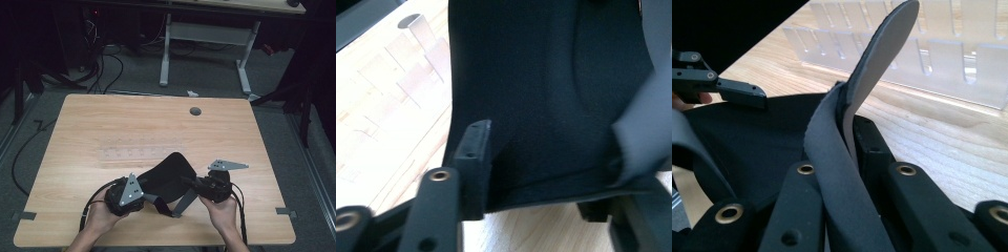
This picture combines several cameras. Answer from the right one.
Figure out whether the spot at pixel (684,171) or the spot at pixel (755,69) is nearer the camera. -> the spot at pixel (684,171)
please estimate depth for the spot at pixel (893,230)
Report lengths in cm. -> about 6.7 centimetres
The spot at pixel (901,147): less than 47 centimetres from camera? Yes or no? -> yes
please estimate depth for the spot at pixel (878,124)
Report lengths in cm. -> about 24.9 centimetres
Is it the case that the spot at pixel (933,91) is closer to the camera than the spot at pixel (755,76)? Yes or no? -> yes
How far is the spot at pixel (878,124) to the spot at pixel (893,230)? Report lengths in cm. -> about 18.7 centimetres
